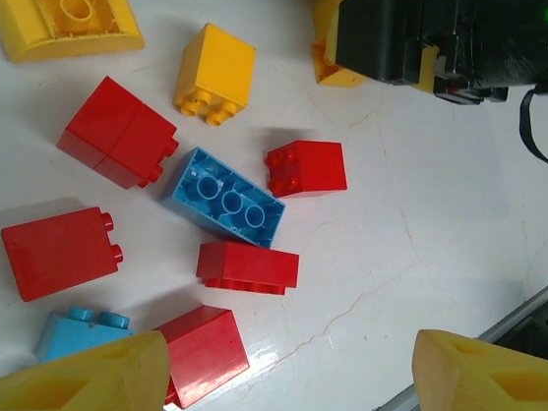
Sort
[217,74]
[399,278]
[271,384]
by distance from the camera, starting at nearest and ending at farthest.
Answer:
1. [217,74]
2. [271,384]
3. [399,278]

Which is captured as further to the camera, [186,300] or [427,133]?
[427,133]

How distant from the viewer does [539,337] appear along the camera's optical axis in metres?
0.407

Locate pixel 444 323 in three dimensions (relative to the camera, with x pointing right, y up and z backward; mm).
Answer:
(156, -109, -348)

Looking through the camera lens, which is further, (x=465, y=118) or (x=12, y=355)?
(x=465, y=118)

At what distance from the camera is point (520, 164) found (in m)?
0.490

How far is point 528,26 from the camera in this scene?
0.184m

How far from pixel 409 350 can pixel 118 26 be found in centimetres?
30.7

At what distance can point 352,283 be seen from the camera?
0.288 meters

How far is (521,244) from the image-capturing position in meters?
0.463

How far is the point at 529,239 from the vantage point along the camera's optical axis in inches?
18.81

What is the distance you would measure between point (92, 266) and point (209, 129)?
4.10 inches

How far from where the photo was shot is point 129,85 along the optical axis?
8.28 inches

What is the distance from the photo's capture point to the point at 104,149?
16.9 centimetres

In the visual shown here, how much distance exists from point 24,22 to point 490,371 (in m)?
0.208

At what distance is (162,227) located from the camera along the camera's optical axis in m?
0.211

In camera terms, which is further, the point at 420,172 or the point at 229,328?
the point at 420,172

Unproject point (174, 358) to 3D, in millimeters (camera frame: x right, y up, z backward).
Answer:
(-45, -69, -174)

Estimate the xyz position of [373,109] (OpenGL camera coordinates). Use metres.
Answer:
(0.085, 0.082, -0.328)

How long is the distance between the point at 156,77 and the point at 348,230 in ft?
0.556

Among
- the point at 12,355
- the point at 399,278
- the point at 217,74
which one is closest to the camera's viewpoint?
the point at 12,355

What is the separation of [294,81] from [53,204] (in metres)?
0.178

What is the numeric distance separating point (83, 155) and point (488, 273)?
1.321ft
